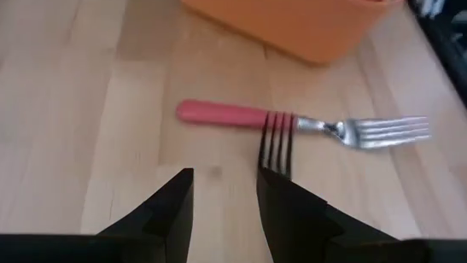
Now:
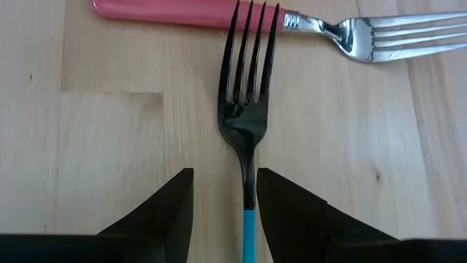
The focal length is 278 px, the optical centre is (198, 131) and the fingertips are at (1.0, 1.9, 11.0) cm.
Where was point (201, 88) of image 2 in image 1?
[246, 165]
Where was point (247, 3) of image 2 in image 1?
[273, 112]
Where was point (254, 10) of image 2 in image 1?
[278, 116]
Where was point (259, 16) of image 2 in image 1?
[281, 119]
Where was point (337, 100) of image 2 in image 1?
[341, 175]
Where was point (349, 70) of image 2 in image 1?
[348, 155]
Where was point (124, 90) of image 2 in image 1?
[197, 164]
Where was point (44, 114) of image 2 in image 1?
[146, 179]
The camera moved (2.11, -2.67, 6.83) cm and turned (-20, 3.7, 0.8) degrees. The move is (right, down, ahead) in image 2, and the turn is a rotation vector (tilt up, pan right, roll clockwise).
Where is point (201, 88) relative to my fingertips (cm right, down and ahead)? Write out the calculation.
Match in image 1: (246, 165)
Lens distortion: small
Corrected for the turn = (246, 165) rotated by (20, -3.7, -0.8) degrees = (228, 66)
Parallax in x = 228 − 201 = 27 px
Pixels from centre = 228 − 198 = 30 px
Depth = (focal length × move right − pixels from centre × move ahead) / parallax = (278 × 2.11 − 30 × 6.83) / 27 = (586.58 − 204.9) / 27 = 381.68 / 27 = 14.1 cm
Right of the camera = (x − centre x) × depth / focal length = (201 − 198) × 14.1 / 278 = 0.2 cm
Down from the camera = (y − centre y) × depth / focal length = (88 − 131) × 14.1 / 278 = -2.2 cm
Offset = (right, down, depth) − fingertips = (0.2, -2.2, 14.1) − (1.0, 1.9, 11.0) = (-0.8, -4.1, 3.1) cm
Between the fingers? no
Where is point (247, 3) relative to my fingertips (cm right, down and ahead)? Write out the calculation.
Match in image 1: (273, 112)
Lens distortion: small
Corrected for the turn = (273, 112) rotated by (20, -3.7, -0.8) degrees = (259, 8)
Parallax in x = 259 − 247 = 12 px
Pixels from centre = 259 − 198 = 61 px
Depth = (focal length × move right − pixels from centre × move ahead) / parallax = (278 × 2.11 − 61 × 6.83) / 12 = (586.58 − 416.63) / 12 = 169.95 / 12 = 14.2 cm
Right of the camera = (x − centre x) × depth / focal length = (247 − 198) × 14.2 / 278 = 2.5 cm
Down from the camera = (y − centre y) × depth / focal length = (3 − 131) × 14.2 / 278 = -6.5 cm
Offset = (right, down, depth) − fingertips = (2.5, -6.5, 14.2) − (1.0, 1.9, 11.0) = (1.5, -8.4, 3.2) cm
Between the fingers? no
